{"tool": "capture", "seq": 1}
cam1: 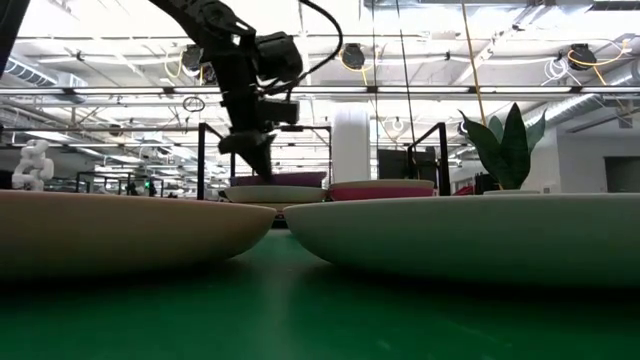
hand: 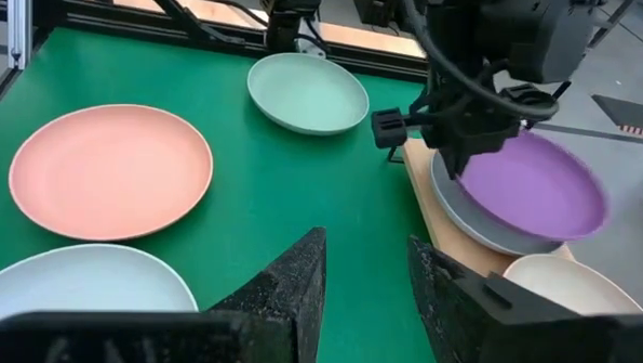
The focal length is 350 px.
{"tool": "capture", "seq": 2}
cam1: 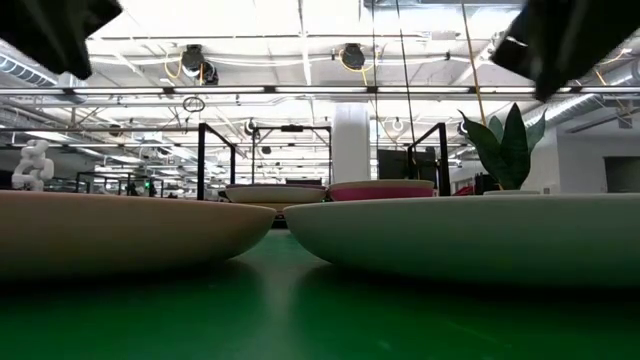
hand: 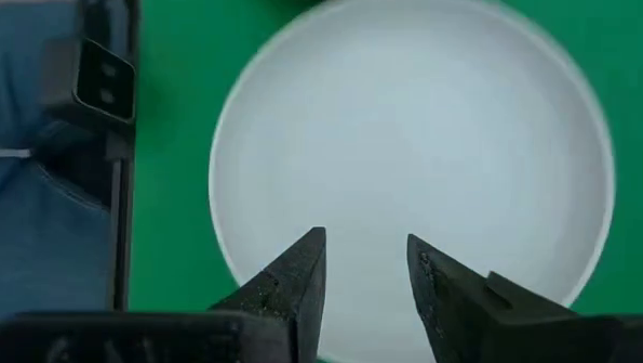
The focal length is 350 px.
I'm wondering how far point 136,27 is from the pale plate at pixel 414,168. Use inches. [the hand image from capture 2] About 8 inches.
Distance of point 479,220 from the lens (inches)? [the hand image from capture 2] About 7 inches.
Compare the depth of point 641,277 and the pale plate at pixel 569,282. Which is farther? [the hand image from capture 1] Point 641,277.
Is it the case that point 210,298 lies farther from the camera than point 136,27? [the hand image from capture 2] No.
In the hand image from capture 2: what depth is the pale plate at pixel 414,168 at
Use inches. About 7 inches.
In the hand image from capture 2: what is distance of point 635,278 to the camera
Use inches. About 6 inches.
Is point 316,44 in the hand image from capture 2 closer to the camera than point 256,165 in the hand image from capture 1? Yes.
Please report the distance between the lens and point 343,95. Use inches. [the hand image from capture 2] About 8 inches.
